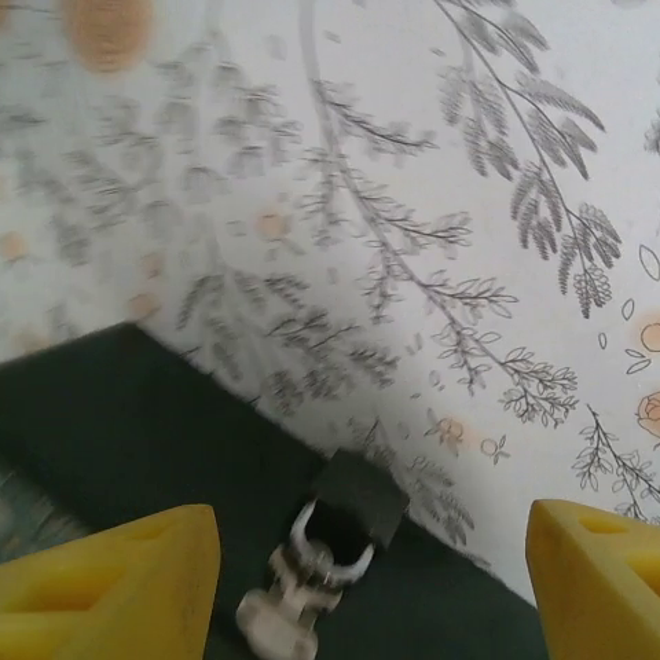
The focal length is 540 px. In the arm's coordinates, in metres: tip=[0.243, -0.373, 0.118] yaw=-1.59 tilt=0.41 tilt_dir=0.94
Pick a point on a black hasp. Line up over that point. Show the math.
Black hasp: pixel (360, 498)
Where the gripper would land: (465, 371)
Gap right in the picture ≈ -0.028 m
Gap up in the picture ≈ -0.037 m
Picture right, in the arm's axes = (cos(yaw), sin(yaw)) = (cos(-1.59), sin(-1.59)) = (-0.019, -1.000)
Picture up, in the arm's axes = (-sin(yaw), cos(yaw)) = (1.000, -0.019)
Move = gap right × picture right + gap up × picture up = -0.028 × (-0.019, -1.000) + (-0.037) × (1.000, -0.019) = (-0.036, 0.029) m
New position = tip + move = (0.243, -0.373) + (-0.036, 0.029) = (0.207, -0.344) m
Length of the move = √((-0.036)² + 0.029²) = 0.046 m
Lined up to begin with (within 0.02 m)? 0.046 ≥ 0.02, so no
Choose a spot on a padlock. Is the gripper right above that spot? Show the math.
Padlock: pixel (288, 594)
Where the gripper would land: (465, 371)
Gap right in the picture ≈ -0.034 m
Gap up in the picture ≈ -0.044 m
Picture right, in the arm's axes = (cos(yaw), sin(yaw)) = (cos(-1.59), sin(-1.59)) = (-0.019, -1.000)
Picture up, in the arm's axes = (-sin(yaw), cos(yaw)) = (1.000, -0.019)
Move = gap right × picture right + gap up × picture up = -0.034 × (-0.019, -1.000) + (-0.044) × (1.000, -0.019) = (-0.043, 0.035) m
New position = tip + move = (0.243, -0.373) + (-0.043, 0.035) = (0.200, -0.338) m
Length of the move = √((-0.043)² + 0.035²) = 0.055 m
Lined up (within 0.02 m)? 0.055 ≥ 0.02, so no
